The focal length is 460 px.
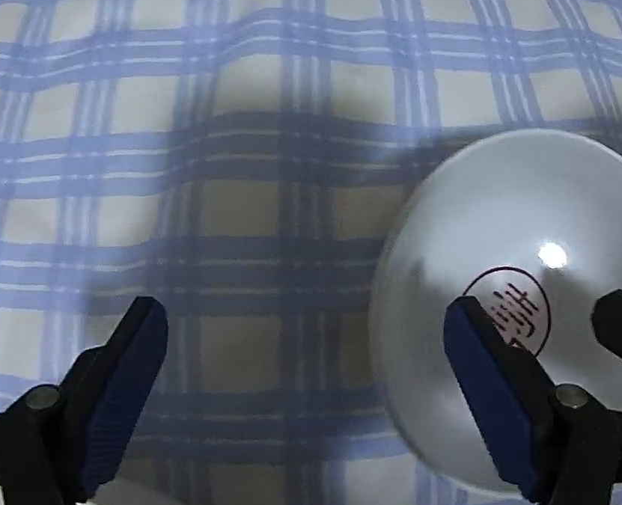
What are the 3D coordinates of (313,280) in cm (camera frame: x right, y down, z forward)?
(0.1, 1.0, 17.0)

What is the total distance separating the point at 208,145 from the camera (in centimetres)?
17.7

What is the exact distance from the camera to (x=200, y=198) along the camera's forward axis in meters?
0.17

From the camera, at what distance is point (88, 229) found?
17.6cm

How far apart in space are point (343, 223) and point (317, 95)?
5.5cm

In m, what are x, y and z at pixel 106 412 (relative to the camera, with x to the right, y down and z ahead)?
(-0.038, 0.032, 0.079)

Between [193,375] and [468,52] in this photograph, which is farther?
[468,52]

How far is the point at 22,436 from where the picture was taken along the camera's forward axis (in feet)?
0.21

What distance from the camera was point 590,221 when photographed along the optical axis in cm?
14.8

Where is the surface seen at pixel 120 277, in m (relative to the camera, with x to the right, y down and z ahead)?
(-0.074, 0.011, 0.170)

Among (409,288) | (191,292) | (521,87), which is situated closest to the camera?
(409,288)

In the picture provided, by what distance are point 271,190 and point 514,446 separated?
127mm

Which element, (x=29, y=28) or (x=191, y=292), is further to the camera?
(x=29, y=28)

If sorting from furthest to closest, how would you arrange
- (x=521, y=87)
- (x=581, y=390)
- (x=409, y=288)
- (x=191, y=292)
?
(x=521, y=87)
(x=191, y=292)
(x=409, y=288)
(x=581, y=390)

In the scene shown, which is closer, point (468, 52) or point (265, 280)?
point (265, 280)

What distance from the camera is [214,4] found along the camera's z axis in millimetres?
200

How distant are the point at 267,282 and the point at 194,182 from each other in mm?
48

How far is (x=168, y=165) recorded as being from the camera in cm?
18.0

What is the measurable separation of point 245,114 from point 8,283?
0.414 feet

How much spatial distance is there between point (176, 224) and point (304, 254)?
50 mm

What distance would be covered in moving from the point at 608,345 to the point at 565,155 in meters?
0.06

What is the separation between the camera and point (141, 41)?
0.19 m

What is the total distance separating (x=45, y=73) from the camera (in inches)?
7.50
